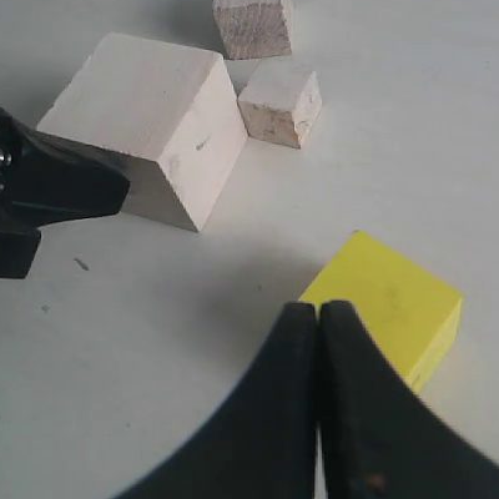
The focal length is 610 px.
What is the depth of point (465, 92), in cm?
41.5
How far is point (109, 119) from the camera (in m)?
0.339
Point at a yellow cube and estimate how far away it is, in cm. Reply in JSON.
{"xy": [409, 312], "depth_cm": 27.5}
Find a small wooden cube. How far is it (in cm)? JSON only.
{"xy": [152, 104], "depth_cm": 34.2}
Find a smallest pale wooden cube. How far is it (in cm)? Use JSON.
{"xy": [280, 101], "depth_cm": 38.2}
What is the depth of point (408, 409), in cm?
7.9
